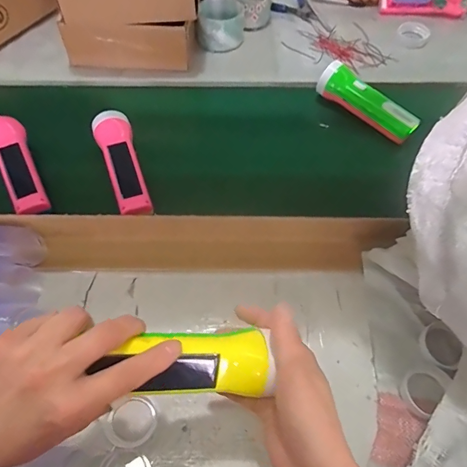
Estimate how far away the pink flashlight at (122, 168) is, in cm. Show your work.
Edge pixels: (107, 110), (136, 214)
Real size ≈ 15.0 cm
Size in pixels = √((136 - 107)² + (214 - 110)²) = 108 px
Focal length ≈ 390 px
Depth = focal length · real size / size in pixels = 390 · 15.0 / 108 = 54.2 cm
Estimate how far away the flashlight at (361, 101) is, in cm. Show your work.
Edge pixels: (322, 72), (409, 135)
Real size ≈ 16.4 cm
Size in pixels = √((409 - 322)² + (135 - 72)²) = 107 px
Depth = focal length · real size / size in pixels = 390 · 16.4 / 107 = 59.8 cm
